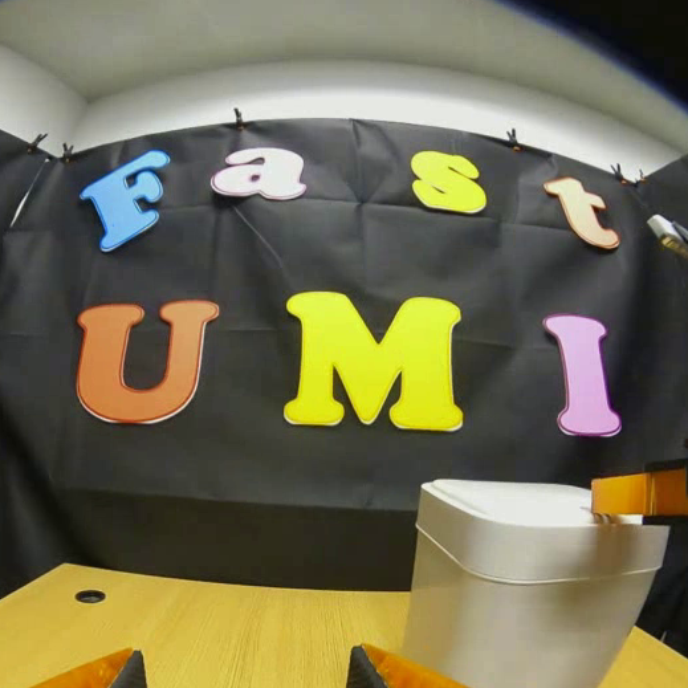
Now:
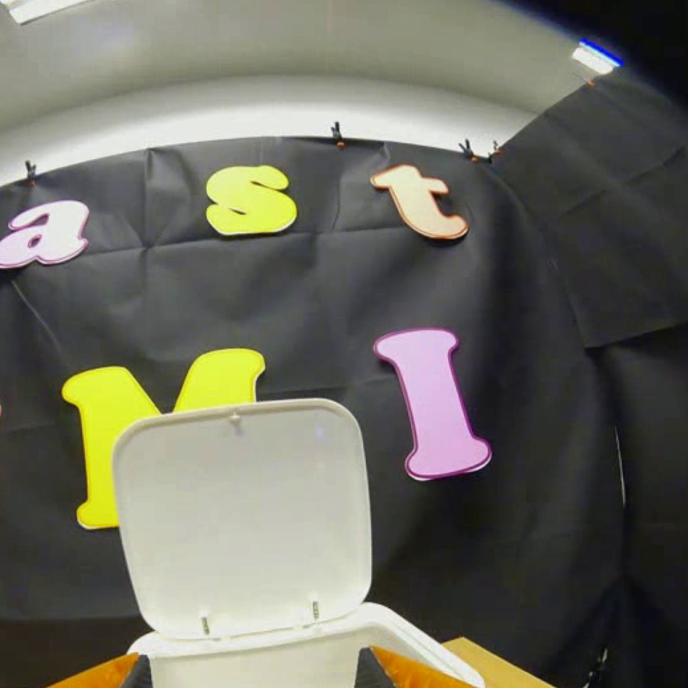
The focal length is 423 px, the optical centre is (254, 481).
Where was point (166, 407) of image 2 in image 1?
[378, 333]
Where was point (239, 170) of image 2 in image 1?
[437, 155]
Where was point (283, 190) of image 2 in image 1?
[474, 179]
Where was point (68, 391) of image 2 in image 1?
[292, 305]
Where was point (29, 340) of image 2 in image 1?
[252, 258]
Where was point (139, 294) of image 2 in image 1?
[357, 240]
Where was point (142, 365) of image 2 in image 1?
[360, 296]
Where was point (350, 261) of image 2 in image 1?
[527, 249]
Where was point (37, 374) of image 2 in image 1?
[258, 287]
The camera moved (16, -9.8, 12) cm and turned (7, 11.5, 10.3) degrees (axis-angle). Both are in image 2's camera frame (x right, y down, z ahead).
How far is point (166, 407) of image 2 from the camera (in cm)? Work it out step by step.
In image 1: (378, 333)
Lens distortion: too large to triangulate
Estimated depth ≈ 63.8 cm
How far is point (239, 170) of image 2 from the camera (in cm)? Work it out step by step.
In image 1: (437, 155)
Lens distortion: too large to triangulate
Estimated depth ≈ 69.0 cm
